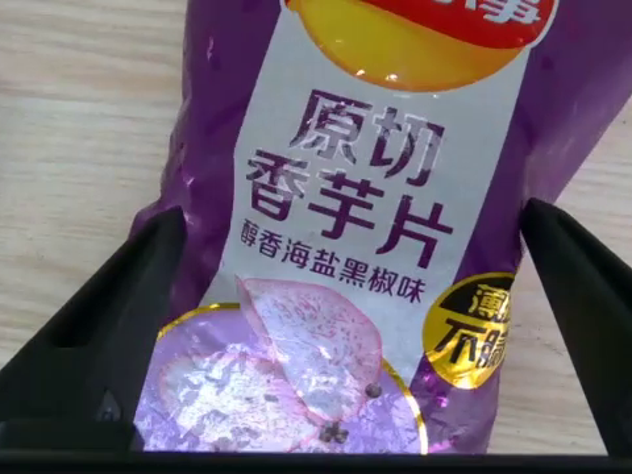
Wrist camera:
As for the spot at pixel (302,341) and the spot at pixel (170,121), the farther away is the spot at pixel (170,121).
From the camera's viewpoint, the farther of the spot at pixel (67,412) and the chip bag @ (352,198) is the chip bag @ (352,198).
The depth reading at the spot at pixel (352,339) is 11.5 cm.
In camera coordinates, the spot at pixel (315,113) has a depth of 11.1 cm.
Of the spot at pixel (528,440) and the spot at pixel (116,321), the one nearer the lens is the spot at pixel (116,321).
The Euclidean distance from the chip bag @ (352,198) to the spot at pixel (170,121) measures 11.2 cm.
